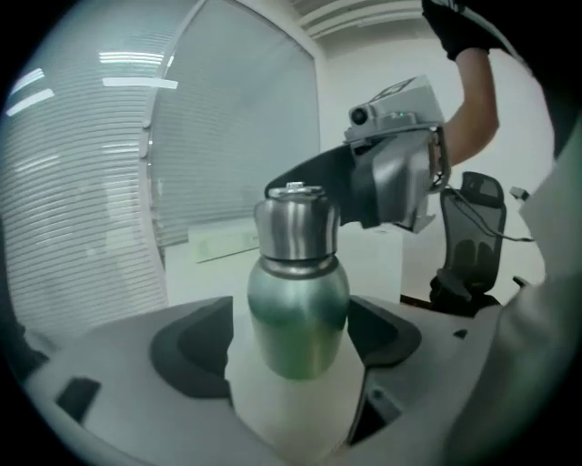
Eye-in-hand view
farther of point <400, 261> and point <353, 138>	point <400, 261>
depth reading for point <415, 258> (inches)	26.4
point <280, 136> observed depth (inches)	25.7
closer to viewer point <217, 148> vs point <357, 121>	point <357, 121>
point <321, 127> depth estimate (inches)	34.2
